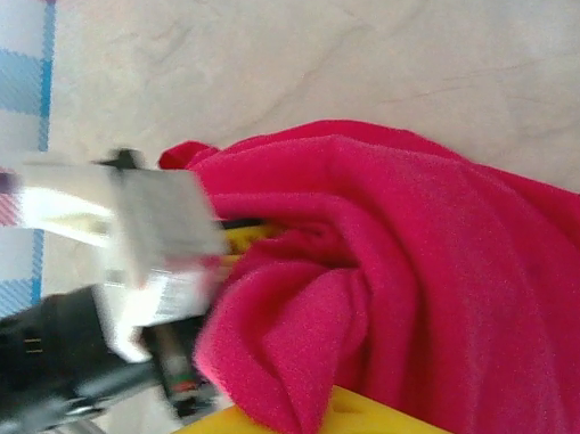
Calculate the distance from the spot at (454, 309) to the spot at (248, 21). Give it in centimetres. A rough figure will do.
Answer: roughly 33 centimetres
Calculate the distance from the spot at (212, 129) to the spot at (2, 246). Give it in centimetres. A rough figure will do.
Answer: roughly 48 centimetres
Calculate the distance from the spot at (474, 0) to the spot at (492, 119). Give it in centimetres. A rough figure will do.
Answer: roughly 7 centimetres
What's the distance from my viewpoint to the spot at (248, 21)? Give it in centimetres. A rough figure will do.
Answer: roughly 39 centimetres
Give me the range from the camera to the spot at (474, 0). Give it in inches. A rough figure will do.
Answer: roughly 11 inches
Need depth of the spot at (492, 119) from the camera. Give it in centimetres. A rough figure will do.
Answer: roughly 26 centimetres
